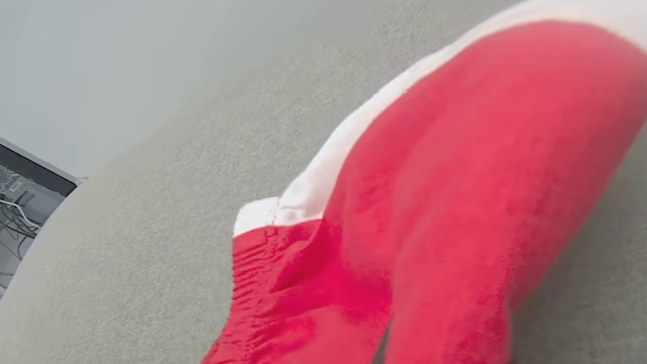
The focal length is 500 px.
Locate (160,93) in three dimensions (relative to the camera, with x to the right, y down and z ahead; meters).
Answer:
(-0.264, -0.144, 0.939)

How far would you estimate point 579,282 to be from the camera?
0.13m

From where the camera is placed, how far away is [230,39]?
2.658ft

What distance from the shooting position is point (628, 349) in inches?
4.32

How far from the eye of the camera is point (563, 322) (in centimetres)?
12.6

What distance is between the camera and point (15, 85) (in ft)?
3.32

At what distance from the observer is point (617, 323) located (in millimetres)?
115

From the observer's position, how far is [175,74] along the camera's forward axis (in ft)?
2.94

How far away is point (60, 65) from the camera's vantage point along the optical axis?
0.95 meters

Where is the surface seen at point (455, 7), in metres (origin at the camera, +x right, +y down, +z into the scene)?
(0.069, -0.092, 0.266)

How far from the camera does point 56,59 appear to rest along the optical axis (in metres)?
0.94
